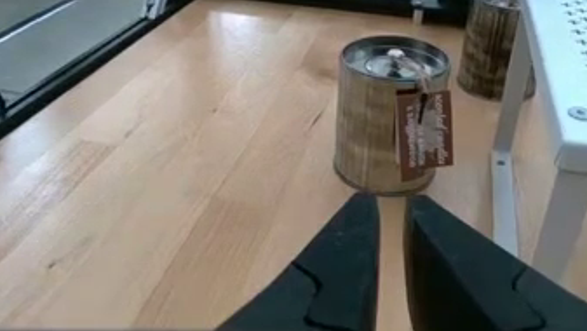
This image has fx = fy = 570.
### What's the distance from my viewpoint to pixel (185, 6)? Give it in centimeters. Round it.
roughly 73 cm

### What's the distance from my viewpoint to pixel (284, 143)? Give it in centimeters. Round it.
roughly 45 cm

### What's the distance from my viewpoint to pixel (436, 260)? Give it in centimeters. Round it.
roughly 8 cm

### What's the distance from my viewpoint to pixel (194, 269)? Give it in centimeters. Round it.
roughly 34 cm

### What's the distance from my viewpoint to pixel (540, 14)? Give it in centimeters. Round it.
roughly 31 cm

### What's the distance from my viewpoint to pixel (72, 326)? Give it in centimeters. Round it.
roughly 31 cm

